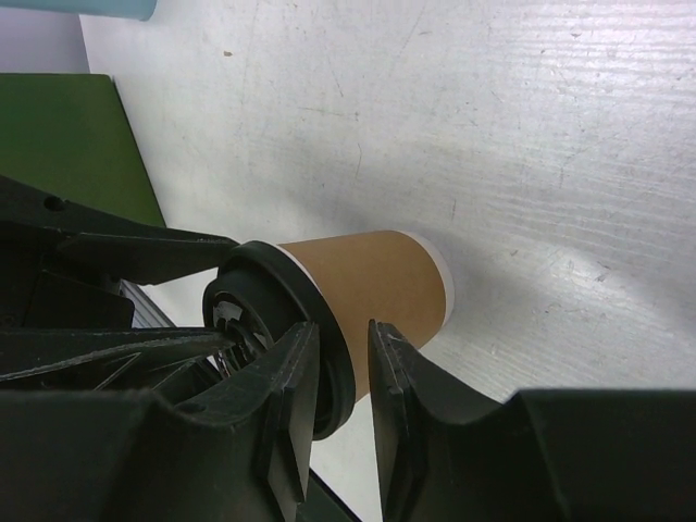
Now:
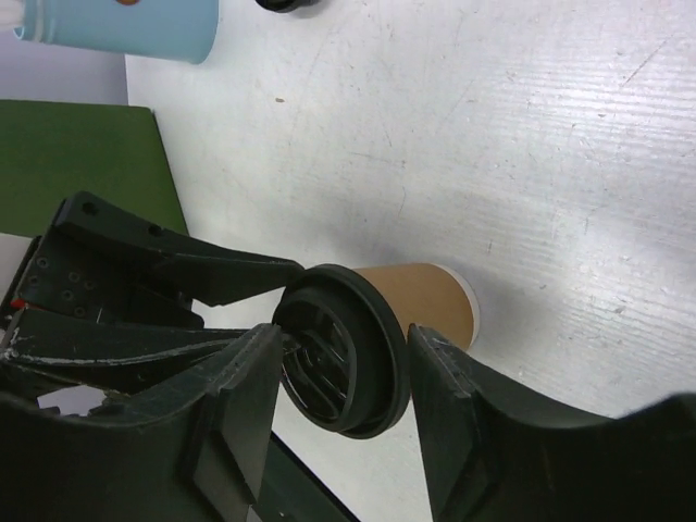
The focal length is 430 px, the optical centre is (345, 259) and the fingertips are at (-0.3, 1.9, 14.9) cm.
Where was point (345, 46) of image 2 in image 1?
out of view
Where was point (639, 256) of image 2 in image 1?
[625, 211]
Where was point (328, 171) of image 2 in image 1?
[282, 131]
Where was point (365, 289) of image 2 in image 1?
[287, 272]
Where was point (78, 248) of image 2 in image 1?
out of view
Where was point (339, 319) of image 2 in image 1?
[255, 310]
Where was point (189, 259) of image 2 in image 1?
[97, 238]
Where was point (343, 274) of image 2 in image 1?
[263, 255]
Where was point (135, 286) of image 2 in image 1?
[39, 272]
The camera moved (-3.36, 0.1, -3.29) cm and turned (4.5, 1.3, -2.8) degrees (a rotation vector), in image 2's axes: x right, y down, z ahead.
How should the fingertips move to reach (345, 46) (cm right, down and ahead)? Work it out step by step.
In image 1: out of view, so can't triangulate
Estimated depth: about 30.0 cm
Right of the camera = (x - centre x) * depth / focal length = (345 - 345) * 30.0 / 430 = 0.0 cm
Down from the camera = (y - centre y) * depth / focal length = (46 - 259) * 30.0 / 430 = -14.9 cm
From the fingertips = (right, down, depth) - fingertips = (0.0, -14.9, 30.0) - (-0.3, 1.9, 14.9) = (0.3, -16.8, 15.1) cm
Would closing now pinch that exact spot? no
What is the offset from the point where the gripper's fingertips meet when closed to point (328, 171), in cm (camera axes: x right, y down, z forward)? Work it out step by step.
In image 1: (282, 131)
Lens distortion: small
Without the rotation = (282, 131) rotated by (-4.5, -1.3, 2.8) degrees = (279, 164)
Disparity in x = 279 - 328 = -49 px
Pixels from centre = 279 - 345 = -66 px
Depth = (focal length * move right - pixels from centre * move ahead) / disparity = (430 * (-3.36) - (-66) * (-3.29)) / (-49) = (-1444.8 - 217.14) / (-49) = -1661.94 / (-49) = 33.9 cm
Right of the camera = (x - centre x) * depth / focal length = (328 - 345) * 33.9 / 430 = -1.3 cm
Down from the camera = (y - centre y) * depth / focal length = (171 - 259) * 33.9 / 430 = -6.9 cm
From the fingertips = (right, down, depth) - fingertips = (-1.3, -6.9, 33.9) - (-0.3, 1.9, 14.9) = (-1.0, -8.8, 19.0) cm
Would closing now pinch that exact spot? no
